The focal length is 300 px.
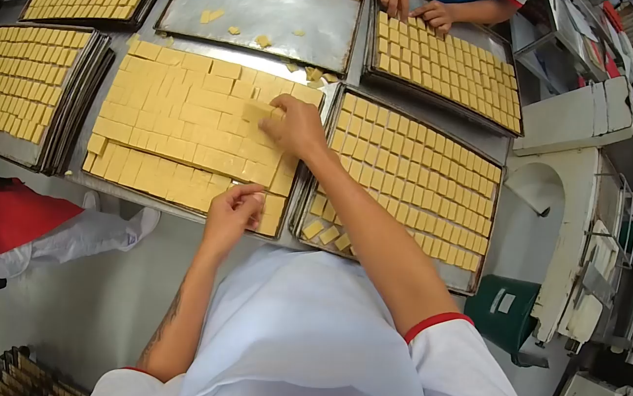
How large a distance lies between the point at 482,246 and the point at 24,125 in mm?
1011

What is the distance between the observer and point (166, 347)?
13.29 inches

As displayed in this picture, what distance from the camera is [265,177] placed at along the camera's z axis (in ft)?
1.755

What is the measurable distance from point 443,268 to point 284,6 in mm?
680

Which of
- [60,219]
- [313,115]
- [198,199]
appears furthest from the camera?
[60,219]

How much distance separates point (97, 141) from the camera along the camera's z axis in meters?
0.463

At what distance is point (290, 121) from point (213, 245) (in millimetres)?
223

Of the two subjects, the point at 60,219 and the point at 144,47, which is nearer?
the point at 144,47

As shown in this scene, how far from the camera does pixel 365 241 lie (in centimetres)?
37.3

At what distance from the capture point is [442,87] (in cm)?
58.5

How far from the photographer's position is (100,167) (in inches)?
18.85

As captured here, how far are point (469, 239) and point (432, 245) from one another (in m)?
0.108

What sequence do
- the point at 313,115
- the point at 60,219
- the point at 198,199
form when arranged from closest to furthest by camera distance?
the point at 313,115
the point at 198,199
the point at 60,219

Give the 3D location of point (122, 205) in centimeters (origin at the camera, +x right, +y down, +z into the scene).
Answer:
(-93.0, 3.1, 123.0)

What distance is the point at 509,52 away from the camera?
0.660 meters

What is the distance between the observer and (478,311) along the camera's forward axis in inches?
55.77

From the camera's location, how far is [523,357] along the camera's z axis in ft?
3.261

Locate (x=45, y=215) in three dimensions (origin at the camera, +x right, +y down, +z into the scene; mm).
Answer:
(-720, 40, 560)

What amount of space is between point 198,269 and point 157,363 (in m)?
0.152

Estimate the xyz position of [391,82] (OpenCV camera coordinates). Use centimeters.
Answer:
(16.9, -24.7, 60.3)

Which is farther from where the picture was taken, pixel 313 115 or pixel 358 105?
pixel 358 105

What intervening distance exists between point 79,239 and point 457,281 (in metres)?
1.045
